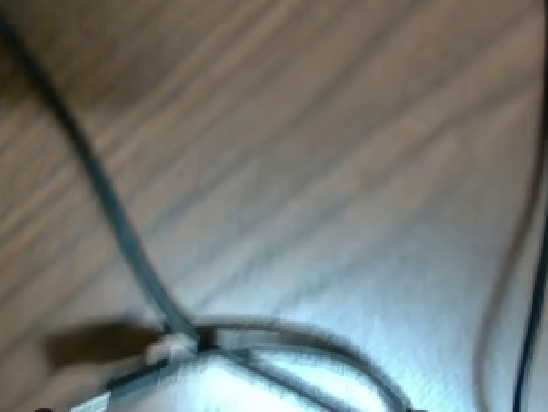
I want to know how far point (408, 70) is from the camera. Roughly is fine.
20 centimeters
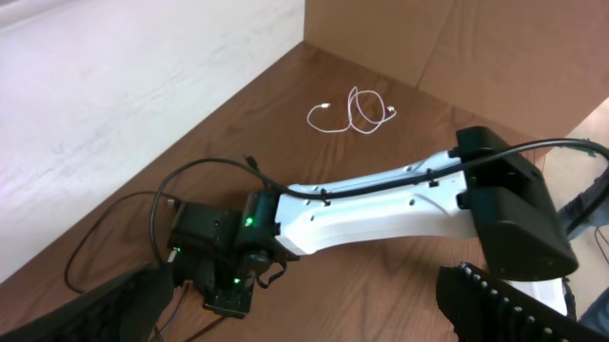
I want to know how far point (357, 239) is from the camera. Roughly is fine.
31 centimeters
